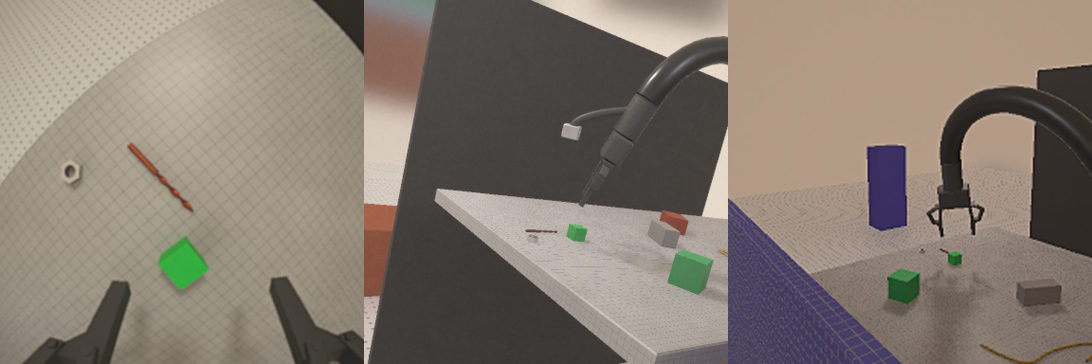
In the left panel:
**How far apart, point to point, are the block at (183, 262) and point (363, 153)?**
~20.4 cm

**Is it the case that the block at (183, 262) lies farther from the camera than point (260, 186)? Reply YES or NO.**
NO

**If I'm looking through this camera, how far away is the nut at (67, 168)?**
~16.9 cm

